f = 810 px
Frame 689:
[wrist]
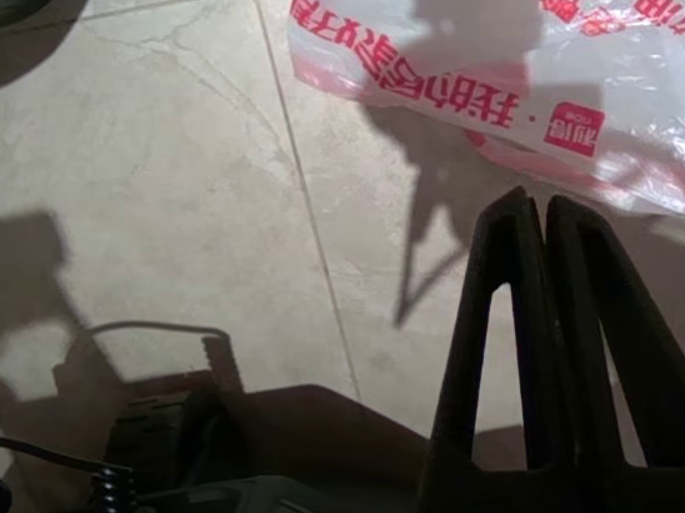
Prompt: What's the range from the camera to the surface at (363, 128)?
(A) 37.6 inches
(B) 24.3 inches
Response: (B) 24.3 inches

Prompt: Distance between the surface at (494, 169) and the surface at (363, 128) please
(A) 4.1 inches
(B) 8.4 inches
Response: (A) 4.1 inches

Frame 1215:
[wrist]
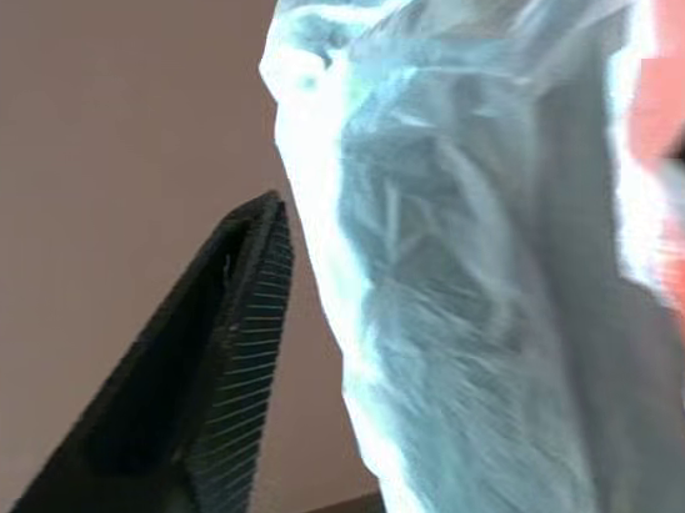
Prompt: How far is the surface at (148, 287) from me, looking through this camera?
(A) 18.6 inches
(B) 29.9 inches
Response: (B) 29.9 inches

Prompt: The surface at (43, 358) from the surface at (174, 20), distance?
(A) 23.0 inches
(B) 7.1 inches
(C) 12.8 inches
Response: (C) 12.8 inches

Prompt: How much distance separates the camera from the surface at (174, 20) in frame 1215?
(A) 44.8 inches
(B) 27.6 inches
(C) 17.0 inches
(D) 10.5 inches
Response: (B) 27.6 inches

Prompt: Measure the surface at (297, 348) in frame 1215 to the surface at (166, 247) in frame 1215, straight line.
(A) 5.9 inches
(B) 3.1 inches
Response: (A) 5.9 inches

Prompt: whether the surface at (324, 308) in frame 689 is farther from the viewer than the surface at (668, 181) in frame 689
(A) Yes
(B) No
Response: (A) Yes

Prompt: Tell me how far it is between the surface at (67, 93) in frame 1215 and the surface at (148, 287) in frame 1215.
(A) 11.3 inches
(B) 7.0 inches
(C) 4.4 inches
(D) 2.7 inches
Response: (B) 7.0 inches

